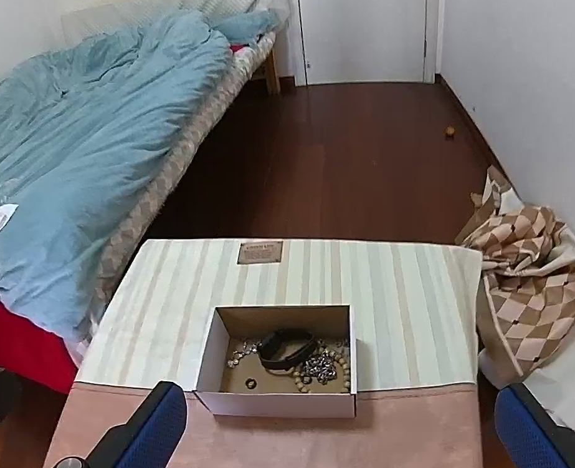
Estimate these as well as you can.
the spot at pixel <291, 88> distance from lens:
2471 mm
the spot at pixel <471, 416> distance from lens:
381 mm
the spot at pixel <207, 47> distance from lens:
1400 mm
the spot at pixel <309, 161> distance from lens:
1714 mm
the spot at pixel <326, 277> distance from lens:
585 mm
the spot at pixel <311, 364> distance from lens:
468 mm
